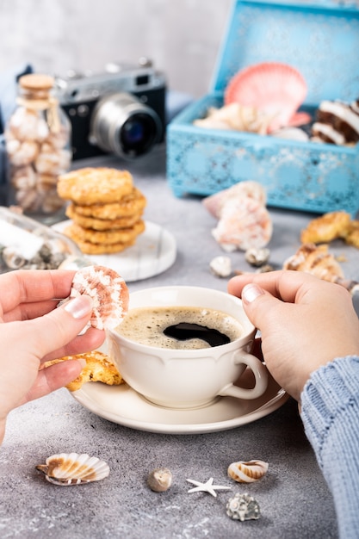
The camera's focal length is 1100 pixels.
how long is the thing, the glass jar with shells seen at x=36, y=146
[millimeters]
About 136 millimeters.

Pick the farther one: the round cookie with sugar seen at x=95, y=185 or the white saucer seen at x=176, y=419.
The round cookie with sugar.

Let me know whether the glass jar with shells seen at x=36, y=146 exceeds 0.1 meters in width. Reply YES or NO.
NO.

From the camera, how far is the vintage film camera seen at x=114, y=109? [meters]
About 1.152 meters.

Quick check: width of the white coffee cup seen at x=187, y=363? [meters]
About 0.106 meters.

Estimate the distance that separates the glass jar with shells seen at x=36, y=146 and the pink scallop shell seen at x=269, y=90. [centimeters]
About 28.9 centimeters.

